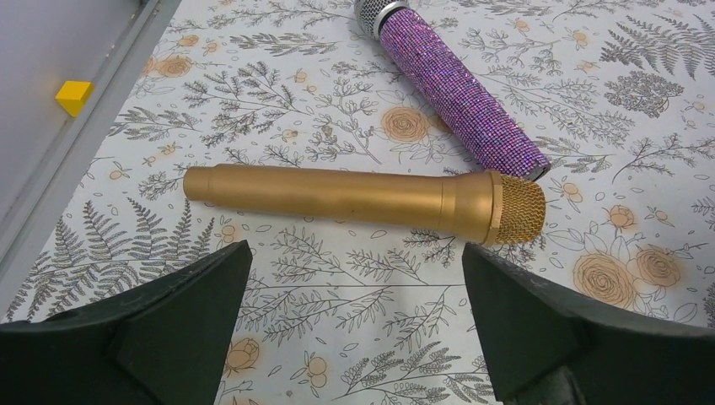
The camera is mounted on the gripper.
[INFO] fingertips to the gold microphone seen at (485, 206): 10.1 cm
